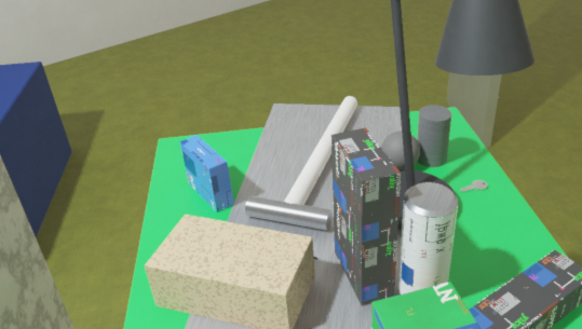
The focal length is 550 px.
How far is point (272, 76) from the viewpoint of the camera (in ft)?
8.858

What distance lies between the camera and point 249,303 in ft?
1.840

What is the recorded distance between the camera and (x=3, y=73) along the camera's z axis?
1937 mm

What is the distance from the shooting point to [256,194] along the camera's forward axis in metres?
0.769

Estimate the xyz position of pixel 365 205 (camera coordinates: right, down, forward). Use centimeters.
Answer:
(7.1, 3.9, 51.4)

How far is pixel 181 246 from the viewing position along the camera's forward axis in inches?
23.71

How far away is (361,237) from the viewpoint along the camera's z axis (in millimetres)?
538

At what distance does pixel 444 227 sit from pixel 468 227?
184 mm

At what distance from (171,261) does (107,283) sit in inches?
45.31

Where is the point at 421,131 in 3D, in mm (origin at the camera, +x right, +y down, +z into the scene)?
(188, -48, 770)

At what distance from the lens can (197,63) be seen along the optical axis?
2879 millimetres

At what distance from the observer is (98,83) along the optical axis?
2.741 metres

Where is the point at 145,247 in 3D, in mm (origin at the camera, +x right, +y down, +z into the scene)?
(-179, 102, 699)

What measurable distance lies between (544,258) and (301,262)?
264 mm

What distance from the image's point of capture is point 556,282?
547mm

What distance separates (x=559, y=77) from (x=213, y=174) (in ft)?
7.600
